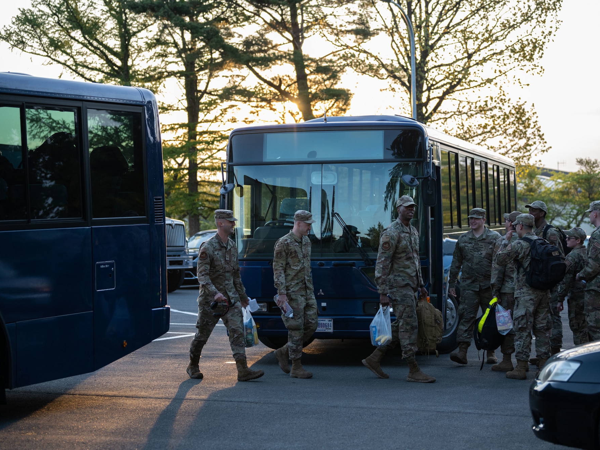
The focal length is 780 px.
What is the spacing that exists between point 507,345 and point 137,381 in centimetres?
437

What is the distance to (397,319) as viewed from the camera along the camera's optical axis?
27.9ft

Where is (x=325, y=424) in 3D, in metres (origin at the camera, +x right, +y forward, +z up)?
(0.21, 6.46, -1.65)

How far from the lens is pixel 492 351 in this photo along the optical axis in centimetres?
990

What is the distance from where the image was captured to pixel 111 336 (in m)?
7.45

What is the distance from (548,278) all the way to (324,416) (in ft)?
10.3

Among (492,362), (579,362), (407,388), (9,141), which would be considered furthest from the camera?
(492,362)

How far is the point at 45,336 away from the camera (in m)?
6.80

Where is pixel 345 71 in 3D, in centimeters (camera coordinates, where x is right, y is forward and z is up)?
(184, 3126, 615)

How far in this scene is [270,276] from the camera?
9591 millimetres

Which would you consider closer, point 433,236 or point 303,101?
point 433,236

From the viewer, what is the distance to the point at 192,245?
25.0 m

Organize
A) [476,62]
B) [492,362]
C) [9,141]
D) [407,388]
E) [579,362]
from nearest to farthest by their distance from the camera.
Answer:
[579,362] → [9,141] → [407,388] → [492,362] → [476,62]

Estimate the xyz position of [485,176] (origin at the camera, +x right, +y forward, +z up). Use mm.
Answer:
(3510, 14781, 927)

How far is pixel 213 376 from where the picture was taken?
894 cm

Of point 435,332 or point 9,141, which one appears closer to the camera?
point 9,141

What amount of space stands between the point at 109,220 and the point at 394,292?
311cm

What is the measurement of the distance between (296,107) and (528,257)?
2436cm

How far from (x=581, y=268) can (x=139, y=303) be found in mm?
5377

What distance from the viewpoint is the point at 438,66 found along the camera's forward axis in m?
29.8

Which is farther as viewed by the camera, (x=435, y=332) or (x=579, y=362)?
(x=435, y=332)

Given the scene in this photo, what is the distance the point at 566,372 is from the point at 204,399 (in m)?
3.78

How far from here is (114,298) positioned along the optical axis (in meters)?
7.48
